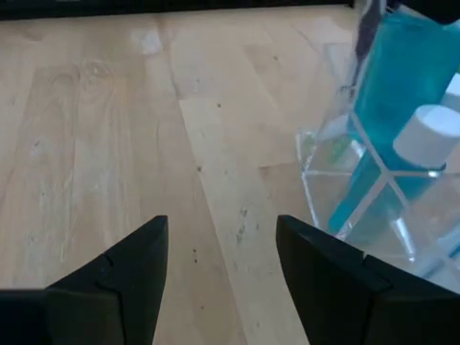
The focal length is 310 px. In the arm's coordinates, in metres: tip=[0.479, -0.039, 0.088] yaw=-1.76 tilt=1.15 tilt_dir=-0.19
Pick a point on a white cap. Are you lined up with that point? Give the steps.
White cap: at (434, 130)
Where the gripper would land if lowered vertically: (211, 318)
Gap right in the image ≈ 0.091 m
Gap up in the image ≈ 0.040 m
Image right, in the arm's axes = (cos(yaw), sin(yaw)) = (cos(-1.76), sin(-1.76)) = (-0.188, -0.982)
Image up, in the arm's axes = (-sin(yaw), cos(yaw)) = (0.982, -0.188)
Move = gap right × image right + gap up × image up = 0.091 × (-0.188, -0.982) + 0.040 × (0.982, -0.188) = (0.022, -0.097) m
Goal = tip + move = (0.479, -0.039) + (0.022, -0.097) = (0.501, -0.136) m
Distance to move = √(0.022² + (-0.097)²) = 0.099 m
Lined up (within 0.02 m)? 0.099 ≥ 0.02, so no
